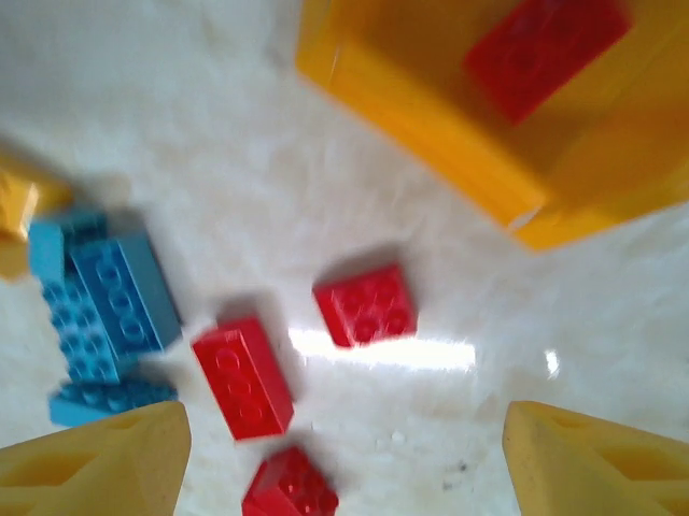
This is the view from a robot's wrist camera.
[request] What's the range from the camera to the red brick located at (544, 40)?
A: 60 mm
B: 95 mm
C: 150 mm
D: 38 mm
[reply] C: 150 mm
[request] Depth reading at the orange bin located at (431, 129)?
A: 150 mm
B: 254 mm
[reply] A: 150 mm
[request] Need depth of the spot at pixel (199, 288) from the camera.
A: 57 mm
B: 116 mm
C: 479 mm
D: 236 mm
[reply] D: 236 mm
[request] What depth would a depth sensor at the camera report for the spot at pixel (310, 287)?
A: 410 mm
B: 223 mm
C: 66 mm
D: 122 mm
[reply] B: 223 mm
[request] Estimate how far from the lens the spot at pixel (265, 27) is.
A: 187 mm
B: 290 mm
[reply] A: 187 mm
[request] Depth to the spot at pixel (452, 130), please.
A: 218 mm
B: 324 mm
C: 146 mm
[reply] C: 146 mm
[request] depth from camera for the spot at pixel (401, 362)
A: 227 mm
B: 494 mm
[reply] A: 227 mm
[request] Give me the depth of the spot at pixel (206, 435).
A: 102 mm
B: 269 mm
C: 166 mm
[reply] B: 269 mm
